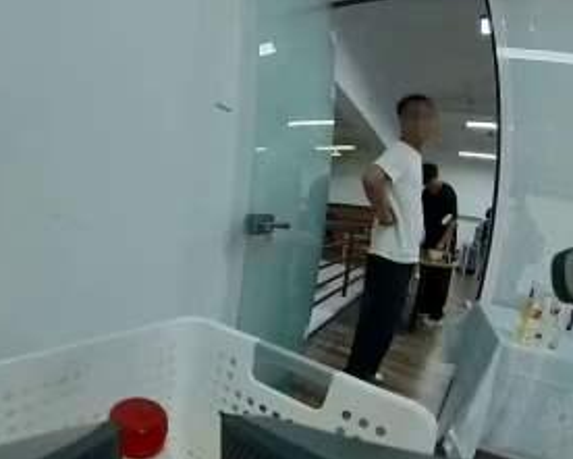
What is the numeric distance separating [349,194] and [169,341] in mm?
4552

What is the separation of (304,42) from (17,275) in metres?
1.554

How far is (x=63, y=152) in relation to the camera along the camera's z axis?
1.838 feet

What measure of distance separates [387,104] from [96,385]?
14.436 ft

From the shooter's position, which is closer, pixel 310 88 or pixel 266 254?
pixel 266 254

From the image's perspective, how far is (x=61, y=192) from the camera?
1.849 ft

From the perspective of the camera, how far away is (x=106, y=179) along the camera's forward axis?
2.204 ft

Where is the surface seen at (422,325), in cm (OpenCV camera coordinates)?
(149.4, 97.6, 337.5)

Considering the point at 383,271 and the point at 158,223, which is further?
the point at 383,271

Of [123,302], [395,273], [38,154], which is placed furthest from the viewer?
[395,273]

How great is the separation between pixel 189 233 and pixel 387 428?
849 millimetres

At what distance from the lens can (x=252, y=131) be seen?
1.148m

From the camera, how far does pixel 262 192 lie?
1.200 metres

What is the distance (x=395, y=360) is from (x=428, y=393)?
46.7cm

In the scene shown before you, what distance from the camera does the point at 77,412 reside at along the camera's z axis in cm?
20.3

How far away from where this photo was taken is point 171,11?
803mm

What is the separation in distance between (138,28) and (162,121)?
267 mm

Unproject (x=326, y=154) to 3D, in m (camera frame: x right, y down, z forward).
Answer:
(0.233, -0.416, 1.821)

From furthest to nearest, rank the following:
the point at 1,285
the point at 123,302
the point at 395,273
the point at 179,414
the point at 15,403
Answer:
the point at 395,273 → the point at 123,302 → the point at 1,285 → the point at 179,414 → the point at 15,403

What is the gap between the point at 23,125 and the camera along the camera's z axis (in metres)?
0.473

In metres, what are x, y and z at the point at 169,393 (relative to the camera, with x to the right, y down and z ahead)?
(-0.122, 0.185, 0.304)

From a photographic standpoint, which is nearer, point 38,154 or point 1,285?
point 1,285

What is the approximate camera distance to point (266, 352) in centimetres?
29.1
